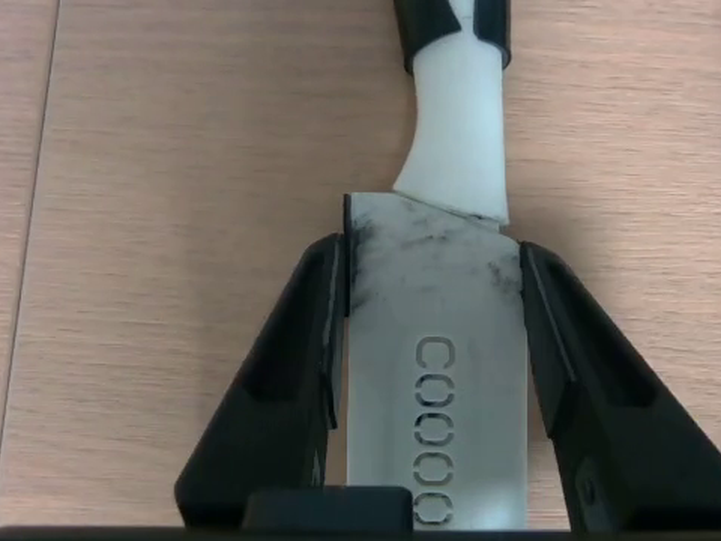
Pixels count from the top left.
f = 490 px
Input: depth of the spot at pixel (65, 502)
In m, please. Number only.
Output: 0.136
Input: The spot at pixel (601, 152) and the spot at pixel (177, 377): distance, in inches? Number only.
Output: 5.7
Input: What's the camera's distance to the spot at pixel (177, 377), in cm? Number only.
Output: 14.1
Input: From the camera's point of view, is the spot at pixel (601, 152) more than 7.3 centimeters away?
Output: Yes
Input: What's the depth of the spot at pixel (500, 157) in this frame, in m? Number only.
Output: 0.138
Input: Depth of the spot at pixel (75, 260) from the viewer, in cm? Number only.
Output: 14.7
